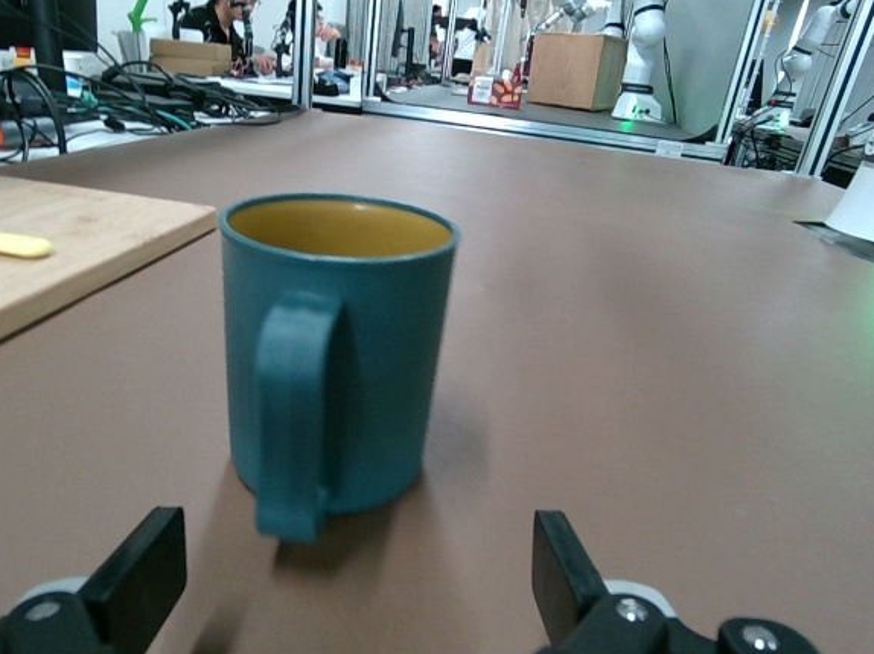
to get to the cup at column 335, row 276, which way does the gripper go and how far on each axis
Answer in a sentence.
The move that takes the tool tip to the cup at column 335, row 276, in its own frame, is 0.007 meters to the left, 0.068 meters up and 0.007 meters forward.

